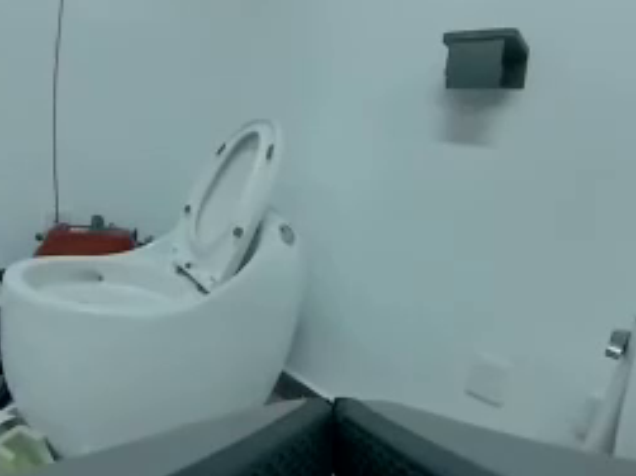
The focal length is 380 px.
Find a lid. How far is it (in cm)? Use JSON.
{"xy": [226, 186], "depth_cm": 102.1}
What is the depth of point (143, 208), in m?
1.442
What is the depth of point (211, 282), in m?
0.830
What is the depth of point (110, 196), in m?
1.350
